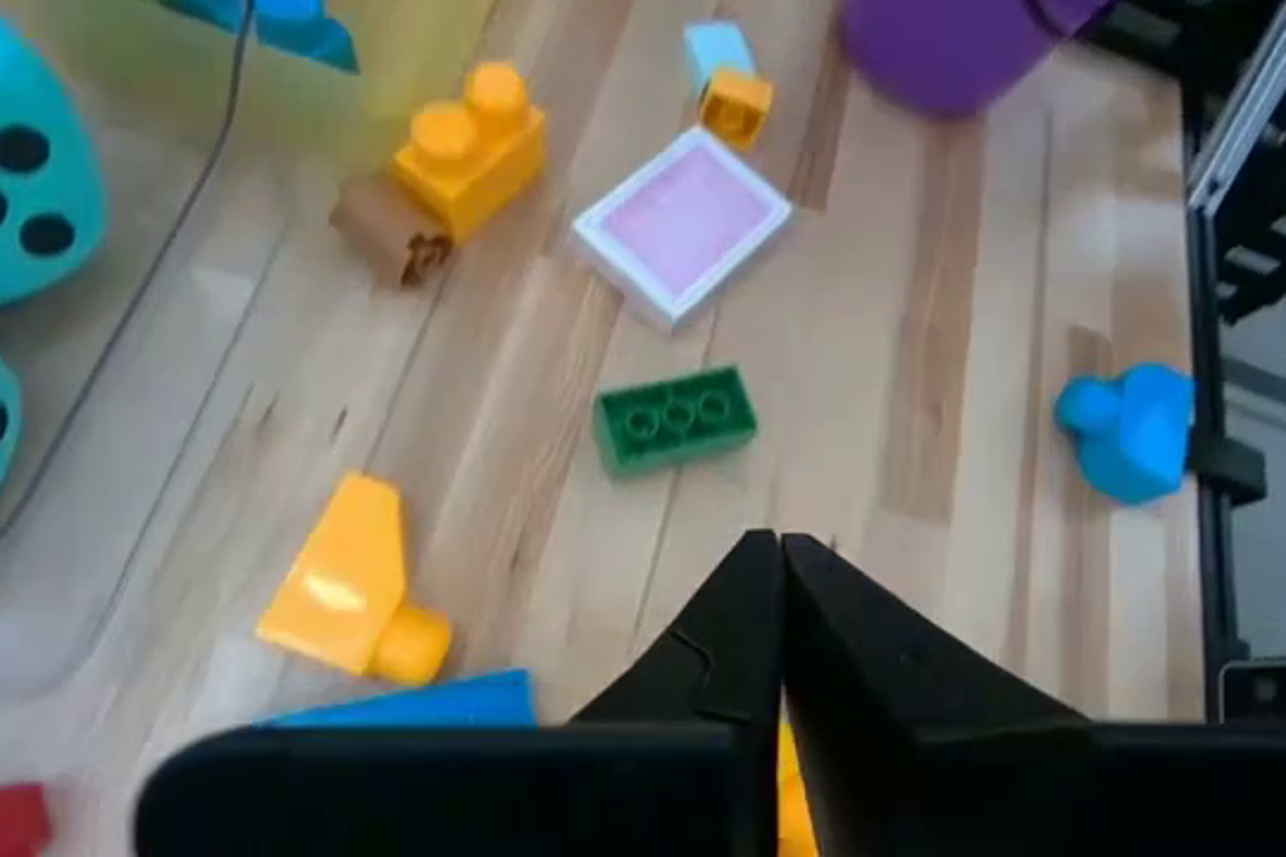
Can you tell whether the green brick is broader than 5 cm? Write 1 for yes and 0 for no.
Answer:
0
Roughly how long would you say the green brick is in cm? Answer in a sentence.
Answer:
I'd put the green brick at 6.9 cm.
